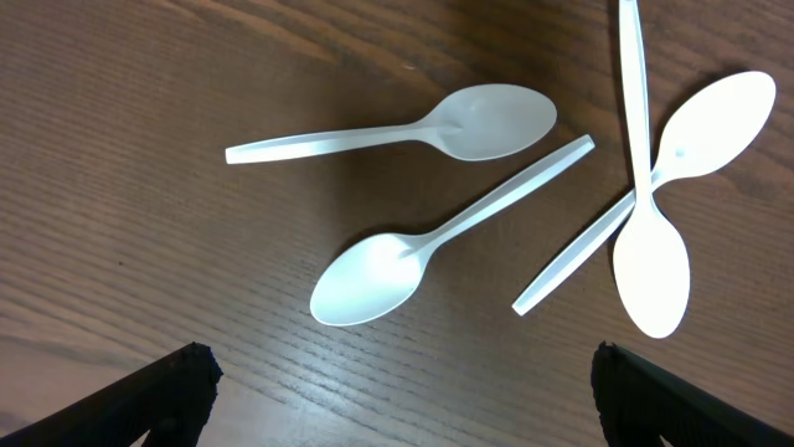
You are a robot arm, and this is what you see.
**Question:** sideways offset the white spoon seen at (x=712, y=128) vs gripper
**Answer:** Right by 16.0 centimetres

**Question:** how far do I still have to push forward to be even with the white spoon seen at (x=712, y=128)
**Answer:** Approximately 13.3 centimetres

**Question:** How big a vertical shift, in the end effector's frame, aims the gripper at the white spoon seen at (x=712, y=128)?
**Answer:** Up by 2.6 centimetres

